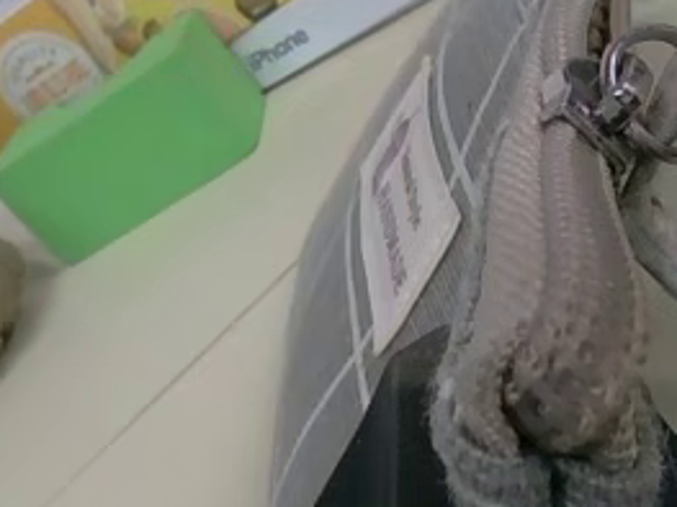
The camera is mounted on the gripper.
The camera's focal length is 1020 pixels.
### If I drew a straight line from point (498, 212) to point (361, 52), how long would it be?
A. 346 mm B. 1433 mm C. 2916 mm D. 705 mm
A

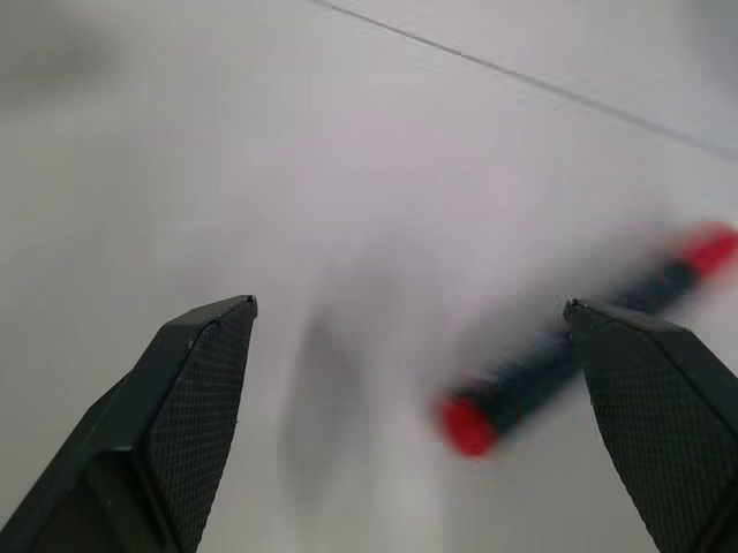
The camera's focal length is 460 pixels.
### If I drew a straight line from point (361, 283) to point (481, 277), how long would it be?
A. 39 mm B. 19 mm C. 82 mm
A

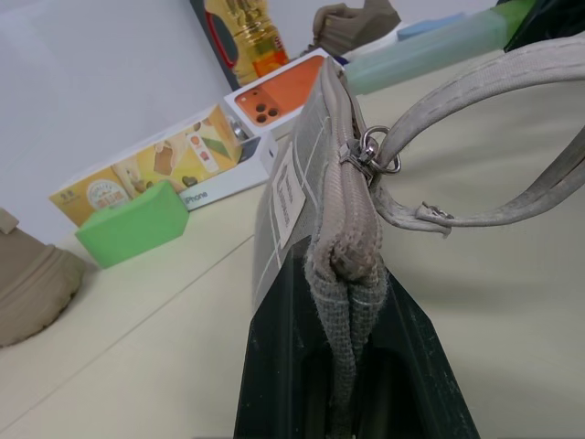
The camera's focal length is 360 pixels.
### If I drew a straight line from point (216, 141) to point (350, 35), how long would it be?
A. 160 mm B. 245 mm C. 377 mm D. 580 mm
C

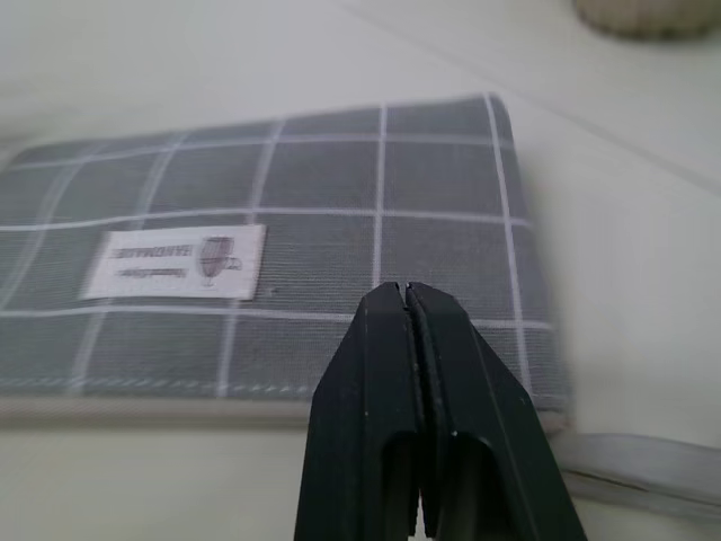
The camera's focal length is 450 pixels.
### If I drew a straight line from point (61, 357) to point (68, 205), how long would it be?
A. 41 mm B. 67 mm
B

